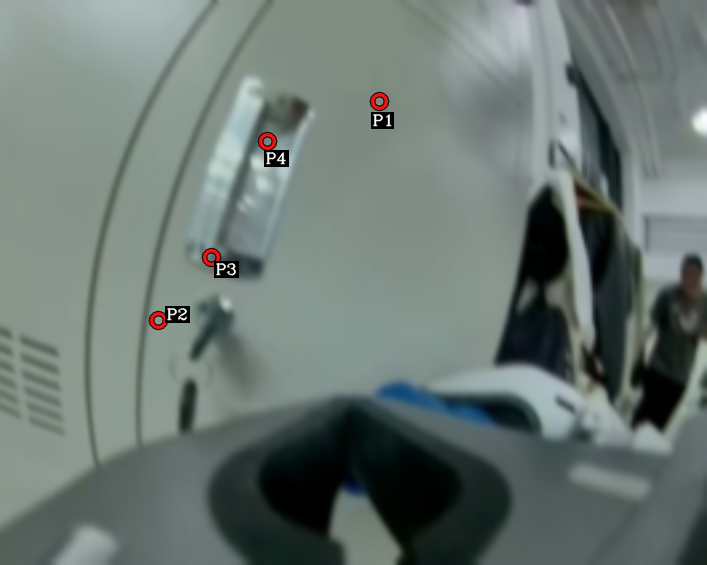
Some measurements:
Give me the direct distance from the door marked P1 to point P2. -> 19.2 cm
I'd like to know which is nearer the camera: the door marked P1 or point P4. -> point P4
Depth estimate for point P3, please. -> 11.8 cm
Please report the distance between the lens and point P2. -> 11.1 cm
